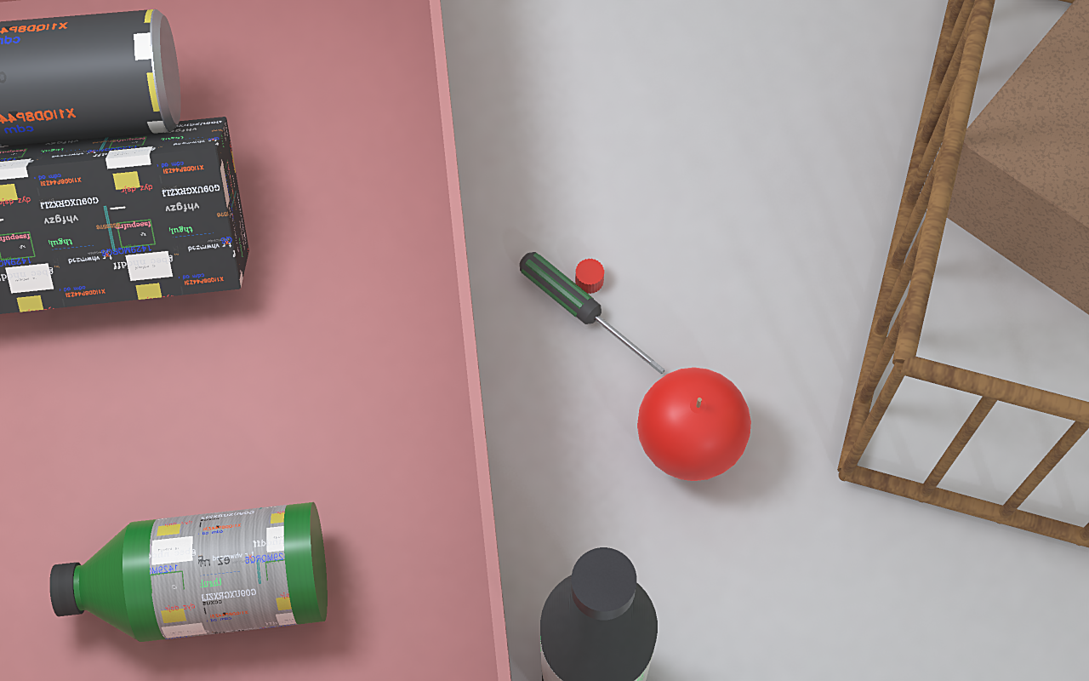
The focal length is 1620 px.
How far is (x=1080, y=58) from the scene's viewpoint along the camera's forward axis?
1016mm

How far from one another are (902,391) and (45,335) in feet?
1.792

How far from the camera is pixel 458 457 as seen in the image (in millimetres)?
1004

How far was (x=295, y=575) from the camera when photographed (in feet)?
2.979

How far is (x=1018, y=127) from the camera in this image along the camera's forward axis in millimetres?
997

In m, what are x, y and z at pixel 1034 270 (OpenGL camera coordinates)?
(0.316, 0.045, -1.045)

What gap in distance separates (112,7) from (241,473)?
1.185 feet

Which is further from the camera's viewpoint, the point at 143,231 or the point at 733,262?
the point at 733,262

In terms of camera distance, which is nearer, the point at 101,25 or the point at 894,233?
the point at 101,25

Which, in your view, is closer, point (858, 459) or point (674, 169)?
point (858, 459)

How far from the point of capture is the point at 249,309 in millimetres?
1044

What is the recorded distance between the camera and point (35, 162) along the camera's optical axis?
3.172 ft

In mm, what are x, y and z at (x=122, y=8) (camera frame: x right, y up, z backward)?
(-295, 232, -1134)

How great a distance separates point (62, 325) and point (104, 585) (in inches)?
8.02

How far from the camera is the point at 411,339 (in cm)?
103.5

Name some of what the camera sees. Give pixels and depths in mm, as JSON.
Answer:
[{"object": "screwdriver", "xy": [573, 298], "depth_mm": 1030}]

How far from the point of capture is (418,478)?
39.31 inches

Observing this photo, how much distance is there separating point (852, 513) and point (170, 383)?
17.05 inches
